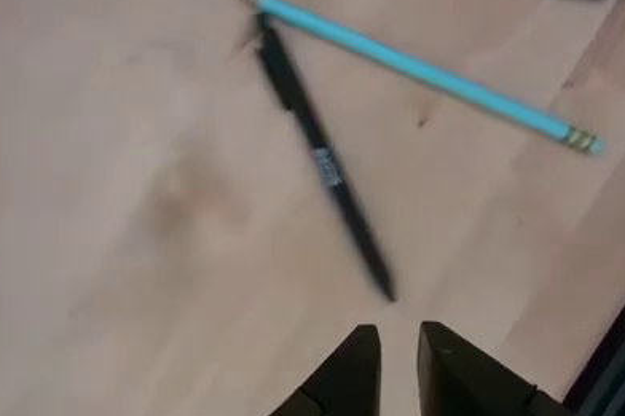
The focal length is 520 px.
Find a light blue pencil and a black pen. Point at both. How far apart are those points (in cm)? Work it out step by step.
Light blue pencil: pixel (437, 77), depth ≈ 24.4 cm
Black pen: pixel (271, 51), depth ≈ 23.3 cm
Offset across the image ≈ 7.7 cm
Depth offset = 24.4 − 23.3 = 1.1 cm
Total distance = √(offset across the image² + depth offset²) = √(7.7² + 1.1²) = 7.8 cm
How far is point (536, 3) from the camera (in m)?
0.249
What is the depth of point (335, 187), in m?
0.242
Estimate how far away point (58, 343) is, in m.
0.242
